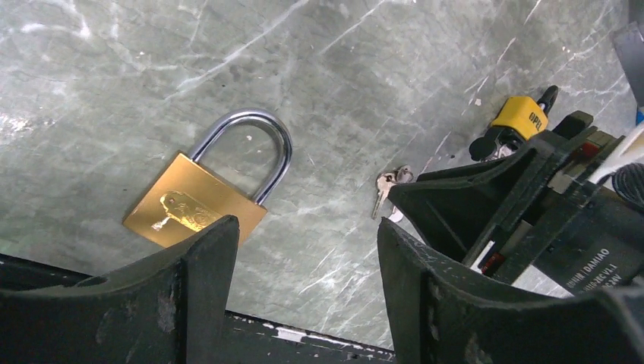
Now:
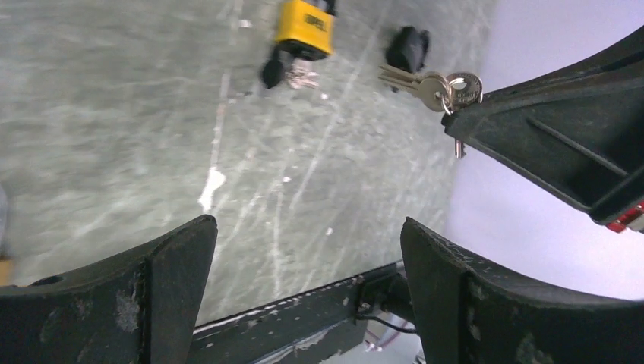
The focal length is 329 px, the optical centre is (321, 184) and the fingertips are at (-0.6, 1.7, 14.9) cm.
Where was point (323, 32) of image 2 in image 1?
[536, 130]
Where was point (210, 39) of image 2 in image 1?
[450, 105]
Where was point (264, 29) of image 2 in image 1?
[488, 111]
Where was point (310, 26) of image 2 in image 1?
[531, 123]
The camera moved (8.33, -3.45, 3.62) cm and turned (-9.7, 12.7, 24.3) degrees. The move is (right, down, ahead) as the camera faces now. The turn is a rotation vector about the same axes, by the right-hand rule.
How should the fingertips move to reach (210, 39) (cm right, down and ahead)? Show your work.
Same point in image 1: (450, 105)
Lens distortion: small
Without the rotation = (450, 105) rotated by (9.7, -12.7, -24.3) degrees = (324, 17)
Disparity in x = 324 - 210 = 114 px
Pixels from centre = 324 - 321 = 3 px
Depth = (focal length * move right - pixels from centre * move ahead) / disparity = (329 * 8.33 - 3 * 3.62) / 114 = (2740.57 - 10.86) / 114 = 2729.71 / 114 = 23.9 cm
Right of the camera = (x - centre x) * depth / focal length = (210 - 321) * 23.9 / 329 = -8.1 cm
Down from the camera = (y - centre y) * depth / focal length = (39 - 184) * 23.9 / 329 = -10.5 cm
From the fingertips = (right, down, depth) - fingertips = (-8.1, -10.5, 23.9) - (-0.6, 1.7, 14.9) = (-7.5, -12.2, 9.0) cm
Between the fingers? no
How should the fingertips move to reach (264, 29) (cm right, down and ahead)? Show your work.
Same point in image 1: (488, 111)
Lens distortion: small
Without the rotation = (488, 111) rotated by (9.7, -12.7, -24.3) degrees = (359, 10)
Disparity in x = 359 - 264 = 95 px
Pixels from centre = 359 - 321 = 38 px
Depth = (focal length * move right - pixels from centre * move ahead) / disparity = (329 * 8.33 - 38 * 3.62) / 95 = (2740.57 - 137.56) / 95 = 2603.01 / 95 = 27.4 cm
Right of the camera = (x - centre x) * depth / focal length = (264 - 321) * 27.4 / 329 = -4.7 cm
Down from the camera = (y - centre y) * depth / focal length = (29 - 184) * 27.4 / 329 = -12.9 cm
From the fingertips = (right, down, depth) - fingertips = (-4.7, -12.9, 27.4) - (-0.6, 1.7, 14.9) = (-4.1, -14.6, 12.5) cm
Between the fingers? no
